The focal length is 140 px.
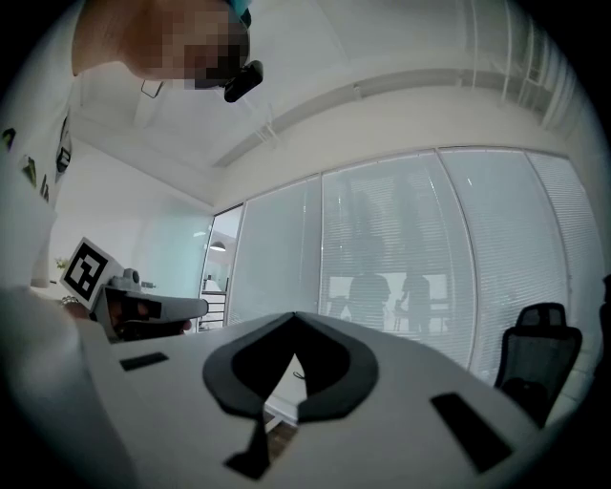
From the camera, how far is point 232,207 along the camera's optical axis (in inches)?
85.72

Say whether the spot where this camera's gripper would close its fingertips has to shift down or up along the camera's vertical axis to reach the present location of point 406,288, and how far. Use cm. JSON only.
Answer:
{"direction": "down", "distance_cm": 25.2}

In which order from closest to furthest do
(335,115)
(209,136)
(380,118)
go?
(380,118), (335,115), (209,136)

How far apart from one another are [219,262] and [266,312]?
1.626 metres

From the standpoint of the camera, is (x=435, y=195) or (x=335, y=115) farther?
(x=335, y=115)

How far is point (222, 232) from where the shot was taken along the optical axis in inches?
91.16

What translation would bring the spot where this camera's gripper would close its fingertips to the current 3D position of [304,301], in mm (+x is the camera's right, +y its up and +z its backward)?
(-1, -430, -1051)

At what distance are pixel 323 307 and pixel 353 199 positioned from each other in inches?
36.96

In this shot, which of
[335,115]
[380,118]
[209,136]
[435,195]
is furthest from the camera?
[209,136]

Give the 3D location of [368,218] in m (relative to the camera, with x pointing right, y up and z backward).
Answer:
(0.511, 0.202, -1.087)

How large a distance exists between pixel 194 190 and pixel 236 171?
2.838 feet

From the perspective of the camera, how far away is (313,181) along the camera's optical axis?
4.830 ft

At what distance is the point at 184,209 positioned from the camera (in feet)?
6.593

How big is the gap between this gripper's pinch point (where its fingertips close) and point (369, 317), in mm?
1017

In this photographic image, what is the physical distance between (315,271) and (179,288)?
2.219 meters

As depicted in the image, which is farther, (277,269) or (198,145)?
(198,145)

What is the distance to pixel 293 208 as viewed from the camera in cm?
149.5

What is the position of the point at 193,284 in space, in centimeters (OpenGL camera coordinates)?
(-185.8, -67.6, -200.8)

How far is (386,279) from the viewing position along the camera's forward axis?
0.912 m

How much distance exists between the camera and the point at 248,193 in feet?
6.495

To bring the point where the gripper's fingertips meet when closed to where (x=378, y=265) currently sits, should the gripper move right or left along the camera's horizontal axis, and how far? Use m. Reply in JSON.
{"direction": "right", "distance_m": 0.534}

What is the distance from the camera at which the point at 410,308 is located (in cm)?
78.2

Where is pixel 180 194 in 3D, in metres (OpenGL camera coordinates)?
(-2.138, 0.849, -1.966)

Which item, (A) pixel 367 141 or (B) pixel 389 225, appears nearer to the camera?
(B) pixel 389 225

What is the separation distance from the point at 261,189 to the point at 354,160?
4.050ft

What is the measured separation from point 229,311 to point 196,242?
1.398m

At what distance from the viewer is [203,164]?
2.367 meters
